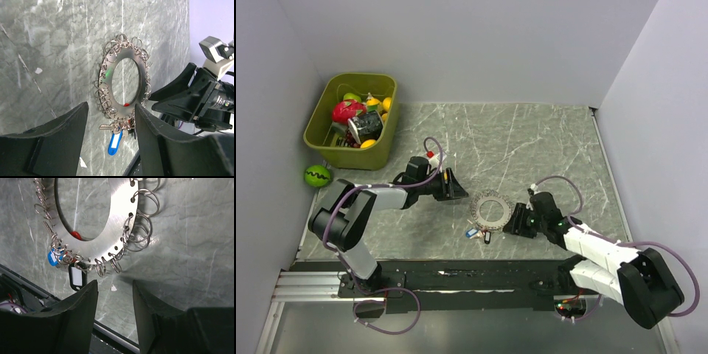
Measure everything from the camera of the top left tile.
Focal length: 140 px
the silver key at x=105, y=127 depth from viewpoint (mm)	230
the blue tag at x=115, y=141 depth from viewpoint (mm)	250
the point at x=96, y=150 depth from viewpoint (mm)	219
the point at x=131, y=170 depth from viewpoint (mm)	321
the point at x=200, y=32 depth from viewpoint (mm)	590
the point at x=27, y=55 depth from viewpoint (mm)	132
